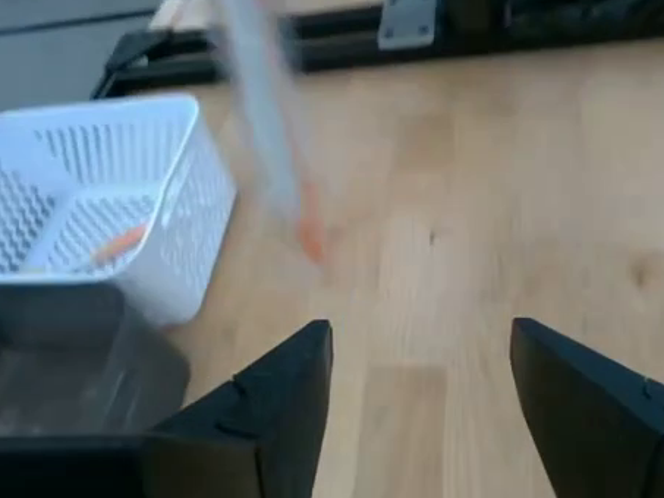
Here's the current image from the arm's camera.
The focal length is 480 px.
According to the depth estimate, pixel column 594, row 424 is 0.069 m from the camera.
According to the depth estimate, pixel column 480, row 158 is 0.349 m from the camera.
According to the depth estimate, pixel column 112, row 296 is 0.277 m from the camera.
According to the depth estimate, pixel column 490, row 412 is 0.253 m from the camera.
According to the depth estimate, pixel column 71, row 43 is 2.549 m from the camera.
